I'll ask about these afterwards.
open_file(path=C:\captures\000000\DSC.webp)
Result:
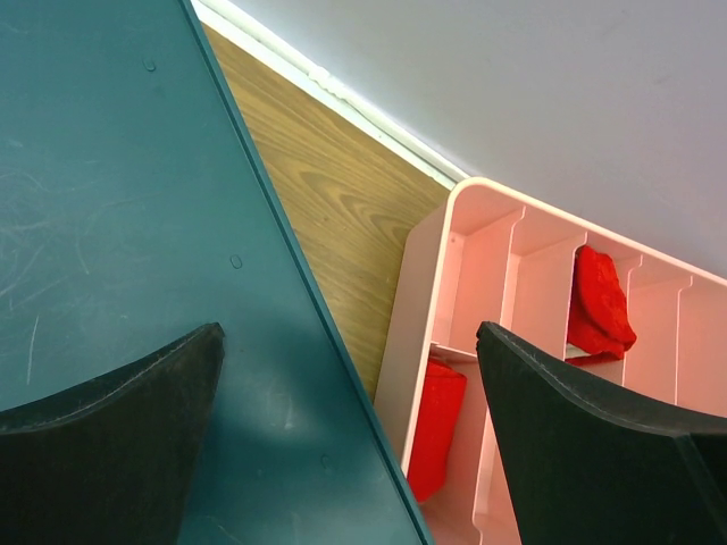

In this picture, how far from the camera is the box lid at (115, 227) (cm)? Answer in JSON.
{"result_cm": 14.9}
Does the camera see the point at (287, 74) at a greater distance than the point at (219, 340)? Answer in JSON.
{"result": true}
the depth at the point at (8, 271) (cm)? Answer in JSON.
{"result_cm": 13.6}
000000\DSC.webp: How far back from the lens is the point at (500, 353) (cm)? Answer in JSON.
{"result_cm": 12.3}
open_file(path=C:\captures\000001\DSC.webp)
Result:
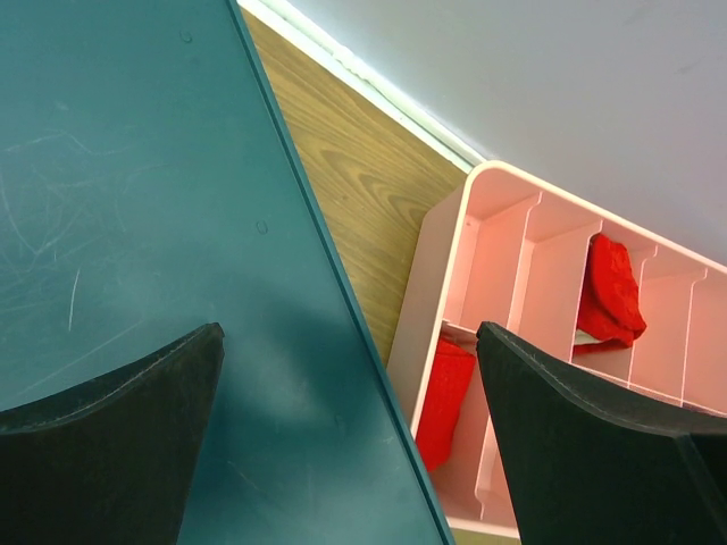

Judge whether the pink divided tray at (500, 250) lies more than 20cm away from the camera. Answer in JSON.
{"result": true}
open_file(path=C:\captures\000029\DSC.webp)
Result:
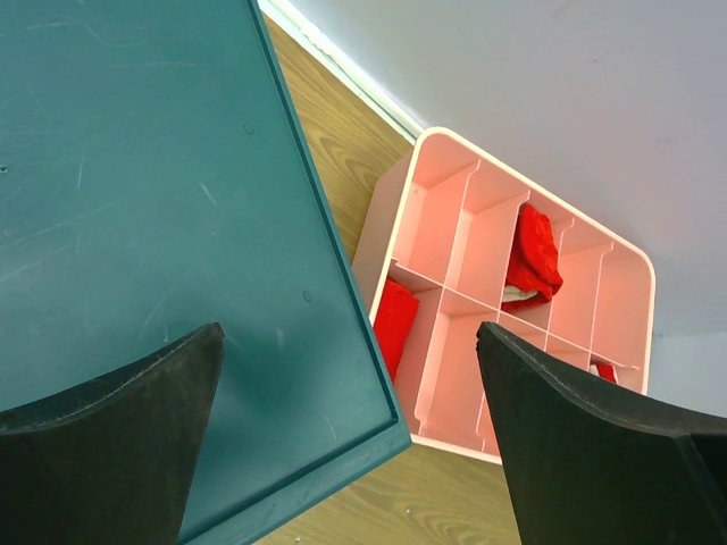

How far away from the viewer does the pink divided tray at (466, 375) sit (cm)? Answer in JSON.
{"result_cm": 38.3}
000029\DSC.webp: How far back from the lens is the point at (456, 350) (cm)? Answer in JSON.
{"result_cm": 40.5}
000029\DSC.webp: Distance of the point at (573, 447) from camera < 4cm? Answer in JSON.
{"result": false}
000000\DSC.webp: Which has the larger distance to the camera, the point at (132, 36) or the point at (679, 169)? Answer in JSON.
{"result": "point at (679, 169)"}
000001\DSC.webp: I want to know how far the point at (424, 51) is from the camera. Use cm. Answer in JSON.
{"result_cm": 34.4}
